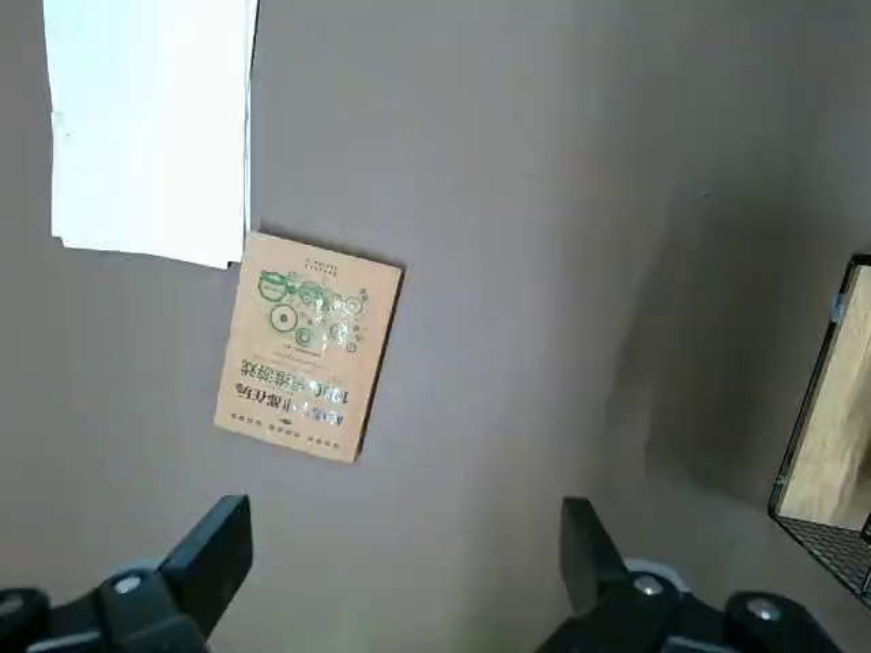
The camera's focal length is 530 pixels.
Q: Tell me the sideways offset of the tan-brown book seen at (313, 313) relative to the end effector.
A: Left 0.135 m
Q: Teleop check — nudging the hand 0.28 m forward, would it still be short of the tan-brown book seen at (313, 313)?
A: Yep
Q: Vertical misalignment, gripper frame, to the tan-brown book seen at (313, 313): how much and which way?
A: Up 0.019 m
